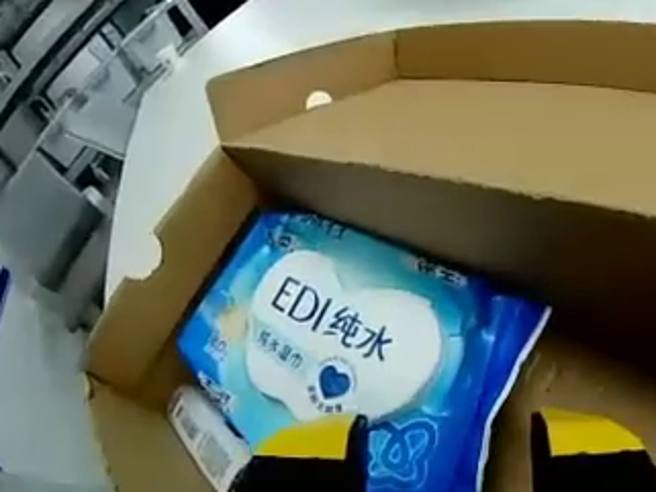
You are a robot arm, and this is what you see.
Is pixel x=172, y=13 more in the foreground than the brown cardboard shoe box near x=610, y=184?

no

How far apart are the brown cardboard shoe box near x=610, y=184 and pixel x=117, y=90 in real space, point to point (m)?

It's about 2.357 m.

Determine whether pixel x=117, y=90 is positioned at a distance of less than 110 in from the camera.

yes

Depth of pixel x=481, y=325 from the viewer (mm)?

Close to 147 mm.

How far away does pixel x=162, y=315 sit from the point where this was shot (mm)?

The depth is 232 mm.

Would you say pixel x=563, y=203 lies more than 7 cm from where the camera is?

yes

